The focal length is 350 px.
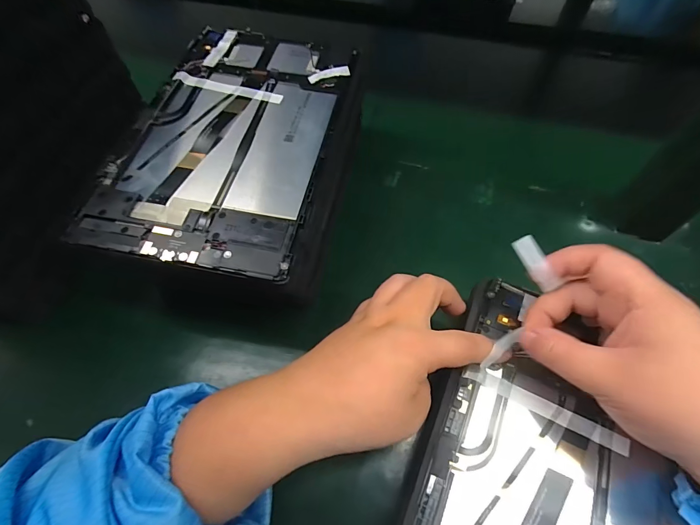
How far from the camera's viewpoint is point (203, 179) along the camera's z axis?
0.245 metres

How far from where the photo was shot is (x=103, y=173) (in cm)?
24.2

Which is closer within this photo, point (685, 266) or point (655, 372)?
point (655, 372)

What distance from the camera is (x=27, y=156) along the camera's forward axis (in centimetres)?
27.8

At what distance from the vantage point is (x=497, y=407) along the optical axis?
0.708ft

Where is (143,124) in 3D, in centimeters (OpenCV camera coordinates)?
(-15.8, -10.6, 27.2)

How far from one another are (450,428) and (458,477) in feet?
0.081

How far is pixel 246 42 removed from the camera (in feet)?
1.069

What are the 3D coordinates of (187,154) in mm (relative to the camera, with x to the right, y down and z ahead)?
(-116, -78, 255)

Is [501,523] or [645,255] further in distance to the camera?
[645,255]

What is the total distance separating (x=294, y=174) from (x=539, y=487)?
0.782 feet

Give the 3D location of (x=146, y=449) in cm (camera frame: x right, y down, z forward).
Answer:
(-9.8, 9.0, 17.1)

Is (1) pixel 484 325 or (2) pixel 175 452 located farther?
(1) pixel 484 325

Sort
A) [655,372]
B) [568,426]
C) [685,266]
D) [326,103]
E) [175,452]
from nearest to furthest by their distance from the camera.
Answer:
[655,372] → [175,452] → [568,426] → [326,103] → [685,266]

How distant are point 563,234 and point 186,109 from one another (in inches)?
13.82

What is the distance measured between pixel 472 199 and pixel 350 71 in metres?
0.170

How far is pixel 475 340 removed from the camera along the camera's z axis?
8.29 inches

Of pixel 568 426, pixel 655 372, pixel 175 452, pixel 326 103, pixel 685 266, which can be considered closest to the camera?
pixel 655 372

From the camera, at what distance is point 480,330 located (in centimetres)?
23.9

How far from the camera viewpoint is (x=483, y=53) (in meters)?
0.603

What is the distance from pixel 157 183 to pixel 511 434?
0.911ft

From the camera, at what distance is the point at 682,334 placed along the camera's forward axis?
6.25 inches

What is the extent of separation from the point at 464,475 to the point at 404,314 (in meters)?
0.094
